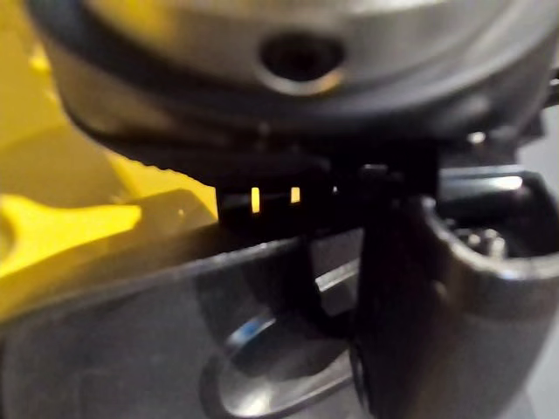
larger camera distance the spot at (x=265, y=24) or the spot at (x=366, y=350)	The spot at (x=366, y=350)
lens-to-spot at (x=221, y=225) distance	8.9 cm
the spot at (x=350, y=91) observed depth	4.7 cm
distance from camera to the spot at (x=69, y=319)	6.1 cm
